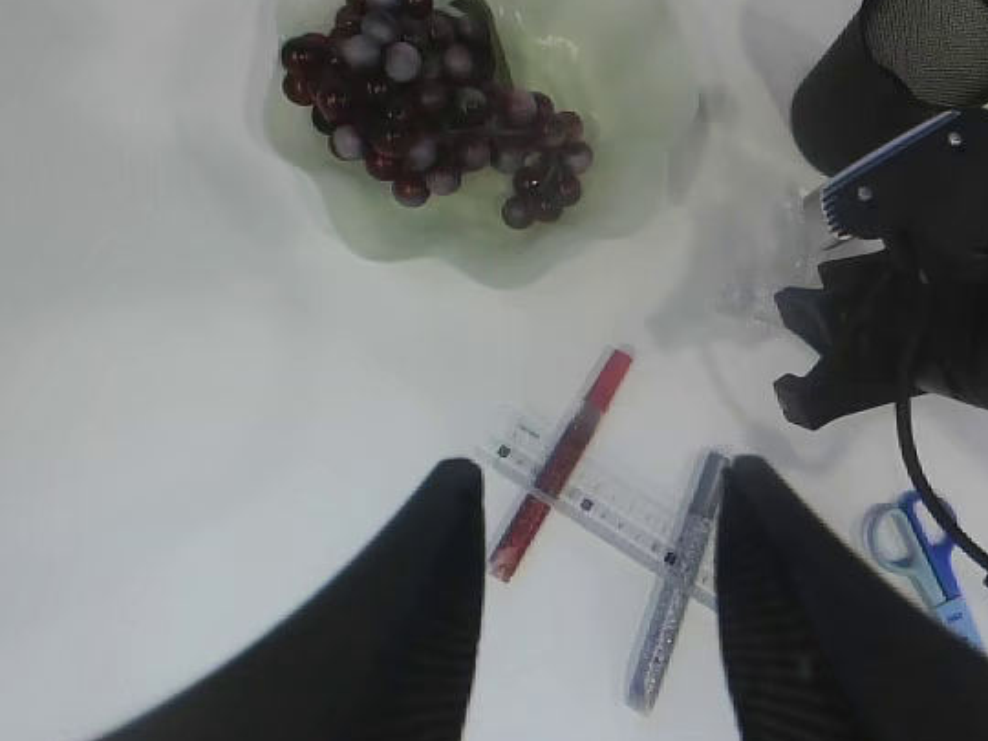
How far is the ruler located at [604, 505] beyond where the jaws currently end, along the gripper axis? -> 293 millimetres more.
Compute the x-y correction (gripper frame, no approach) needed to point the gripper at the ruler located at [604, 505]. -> It's 5 millimetres right and 203 millimetres down.
